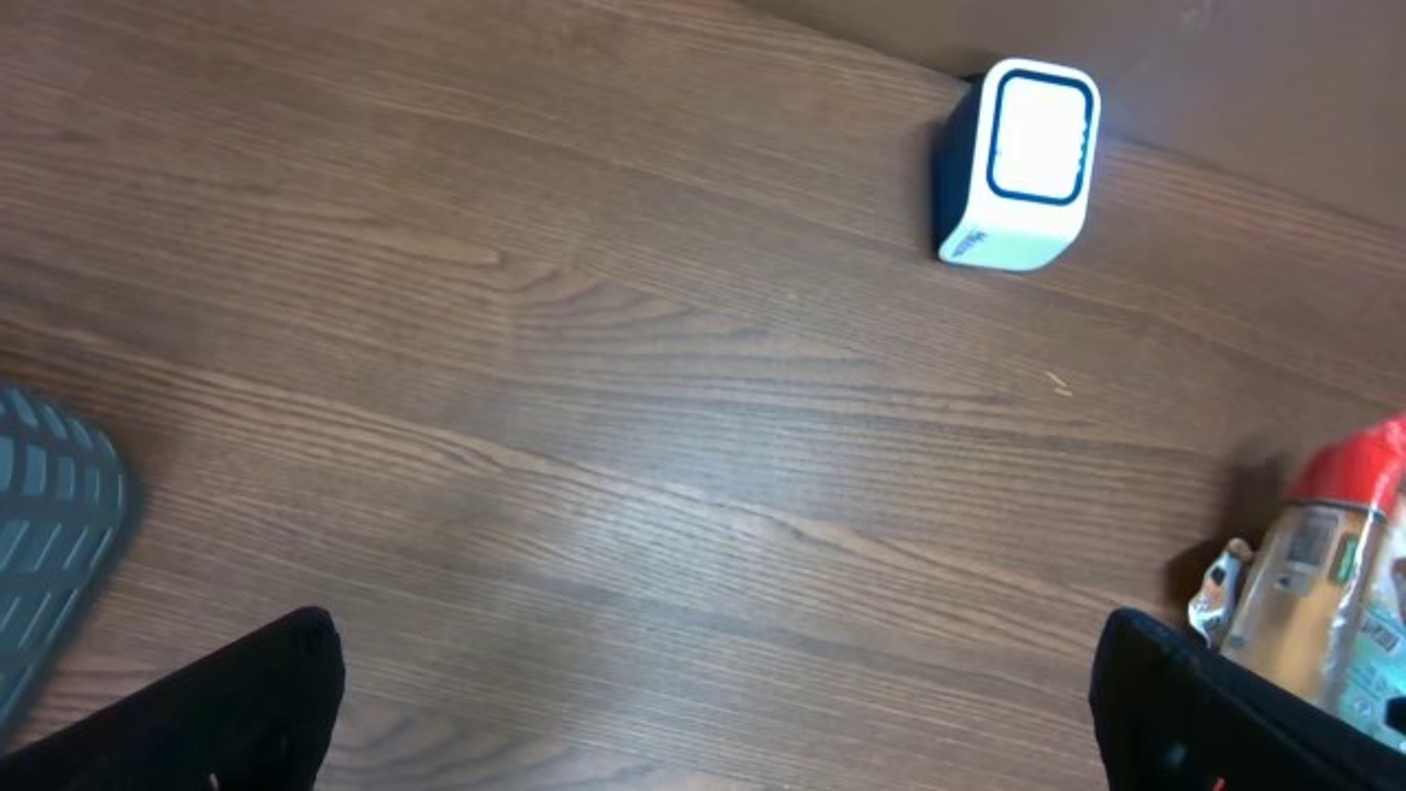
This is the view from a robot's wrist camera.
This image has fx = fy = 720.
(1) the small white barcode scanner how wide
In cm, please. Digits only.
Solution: 10.9
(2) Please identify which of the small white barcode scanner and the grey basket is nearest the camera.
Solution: grey basket
